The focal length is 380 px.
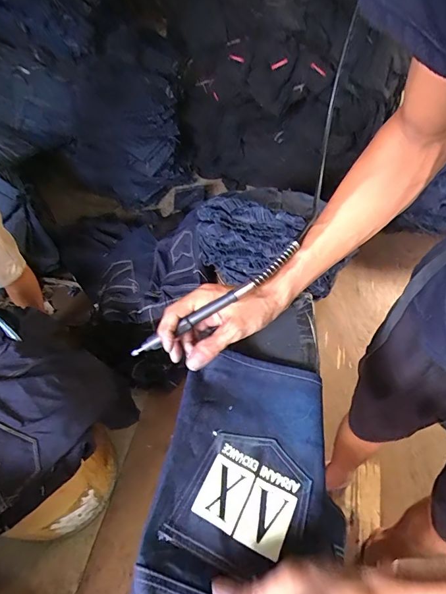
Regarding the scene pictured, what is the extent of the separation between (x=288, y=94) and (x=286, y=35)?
231 millimetres

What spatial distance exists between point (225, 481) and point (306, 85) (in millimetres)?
1757

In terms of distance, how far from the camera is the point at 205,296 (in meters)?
0.44

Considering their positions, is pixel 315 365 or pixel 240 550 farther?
pixel 315 365

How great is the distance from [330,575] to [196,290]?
291mm

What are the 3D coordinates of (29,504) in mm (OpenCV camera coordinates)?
(-373, 402, 725)

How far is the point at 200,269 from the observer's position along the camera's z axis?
3.702 ft

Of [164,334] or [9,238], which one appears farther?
[9,238]

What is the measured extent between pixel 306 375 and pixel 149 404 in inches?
41.41

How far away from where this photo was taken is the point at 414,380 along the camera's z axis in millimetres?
562

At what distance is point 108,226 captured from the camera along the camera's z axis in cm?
180.9

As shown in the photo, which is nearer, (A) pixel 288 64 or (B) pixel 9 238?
(B) pixel 9 238

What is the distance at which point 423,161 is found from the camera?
0.41 metres

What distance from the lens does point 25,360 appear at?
832 mm

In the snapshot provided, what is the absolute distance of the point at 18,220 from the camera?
1.74 metres

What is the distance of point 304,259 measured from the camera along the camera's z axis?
448 mm

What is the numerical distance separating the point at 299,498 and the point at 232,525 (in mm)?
71

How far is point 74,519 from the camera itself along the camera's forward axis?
105.9 cm

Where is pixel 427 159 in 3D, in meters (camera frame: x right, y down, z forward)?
(0.220, -0.149, 0.413)

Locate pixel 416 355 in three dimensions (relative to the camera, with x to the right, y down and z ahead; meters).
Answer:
(0.273, 0.082, 0.537)

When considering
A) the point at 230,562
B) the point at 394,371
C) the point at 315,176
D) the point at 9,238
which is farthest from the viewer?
the point at 315,176

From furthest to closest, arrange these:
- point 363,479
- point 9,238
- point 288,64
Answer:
1. point 288,64
2. point 363,479
3. point 9,238

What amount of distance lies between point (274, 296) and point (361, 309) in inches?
54.15
